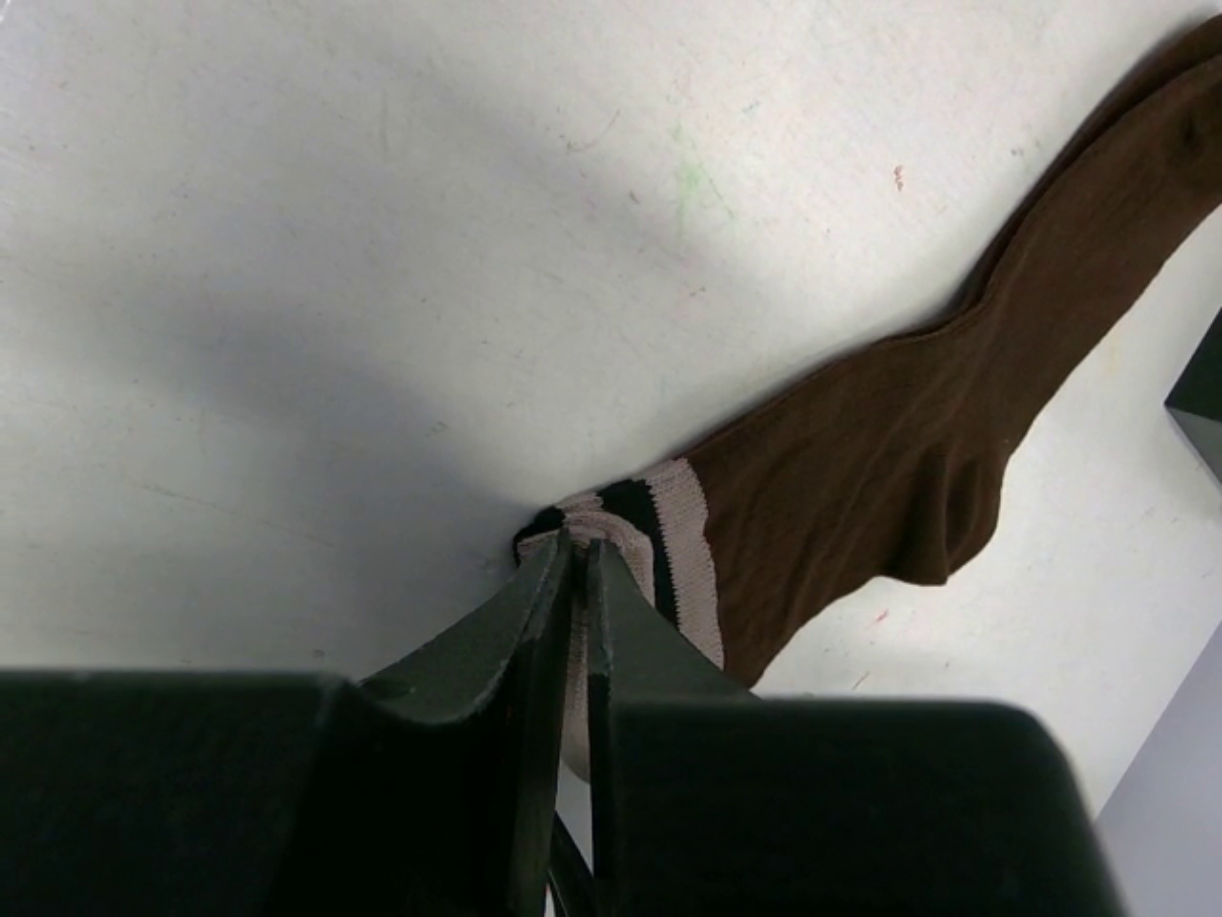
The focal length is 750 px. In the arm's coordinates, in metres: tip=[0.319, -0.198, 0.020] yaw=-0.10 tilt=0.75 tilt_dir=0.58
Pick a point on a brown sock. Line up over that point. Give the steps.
Brown sock: pixel (863, 476)
Spot straight below the gripper: (550, 529)
Error right in the picture ≈ 0.097 m
Error up in the picture ≈ -0.011 m, ignoring height (the point only appears above the landing spot because of the viewpoint)
Picture right, in the arm's axes = (cos(yaw), sin(yaw)) = (cos(-0.10), sin(-0.10)) = (0.995, -0.100)
Picture up, in the arm's axes = (-sin(yaw), cos(yaw)) = (0.100, 0.995)
Move = error right * picture right + error up * picture up = 0.097 * (0.995, -0.100) + (-0.011) * (0.100, 0.995) = (0.095, -0.021) m
Target = tip + move = (0.319, -0.198) + (0.095, -0.021) = (0.414, -0.219) m
Distance to move = sqrt(0.095^2 + (-0.021)^2) = 0.097 m
Already lined up (within 0.02 m)? 0.097 >= 0.02, so no
